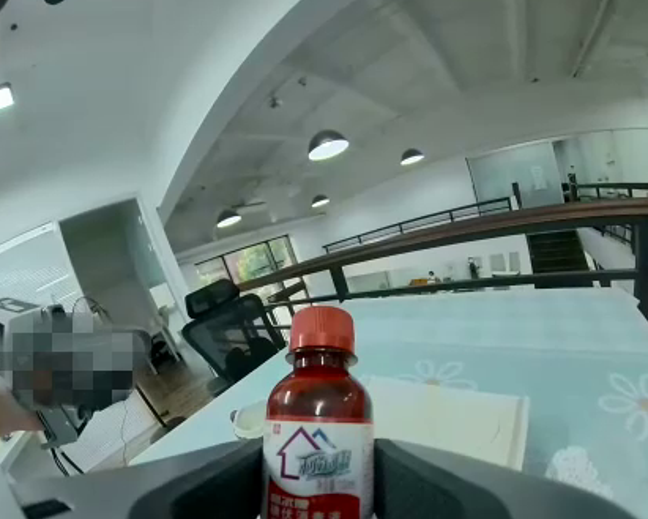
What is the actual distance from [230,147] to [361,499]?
16.412 feet

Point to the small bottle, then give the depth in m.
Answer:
(317, 455), 0.067 m

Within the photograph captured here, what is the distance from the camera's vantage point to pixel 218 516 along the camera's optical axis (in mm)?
48

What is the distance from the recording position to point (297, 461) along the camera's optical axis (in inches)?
2.60

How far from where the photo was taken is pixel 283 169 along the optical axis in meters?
5.875

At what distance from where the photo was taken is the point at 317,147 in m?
2.843

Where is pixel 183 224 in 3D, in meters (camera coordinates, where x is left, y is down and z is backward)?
(3.024, -0.872, -4.840)

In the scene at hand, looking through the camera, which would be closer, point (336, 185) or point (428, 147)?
point (428, 147)

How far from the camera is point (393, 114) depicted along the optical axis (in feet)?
16.584

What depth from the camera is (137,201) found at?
2282mm

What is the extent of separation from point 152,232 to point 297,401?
2.961 metres

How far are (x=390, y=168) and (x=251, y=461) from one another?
693.6 cm

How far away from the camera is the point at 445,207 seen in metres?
5.836

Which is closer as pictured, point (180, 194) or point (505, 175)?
point (180, 194)

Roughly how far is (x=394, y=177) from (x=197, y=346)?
6.449m

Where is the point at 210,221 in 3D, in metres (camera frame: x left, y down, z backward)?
(2.552, -0.941, -5.211)

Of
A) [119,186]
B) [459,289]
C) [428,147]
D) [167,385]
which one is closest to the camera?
[459,289]

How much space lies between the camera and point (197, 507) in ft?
0.141
